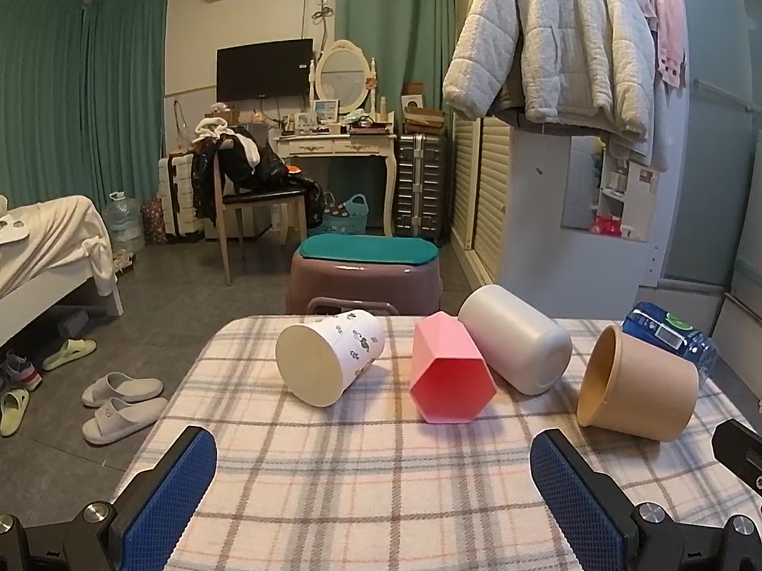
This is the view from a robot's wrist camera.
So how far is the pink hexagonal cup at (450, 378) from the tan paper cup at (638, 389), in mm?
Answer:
Around 149 mm
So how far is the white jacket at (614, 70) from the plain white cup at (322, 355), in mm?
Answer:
Around 1123 mm
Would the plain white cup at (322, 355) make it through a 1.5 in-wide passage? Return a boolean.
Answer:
False
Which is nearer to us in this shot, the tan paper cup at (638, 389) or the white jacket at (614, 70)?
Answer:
The tan paper cup
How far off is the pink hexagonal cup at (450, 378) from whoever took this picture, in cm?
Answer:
Around 28.3 cm
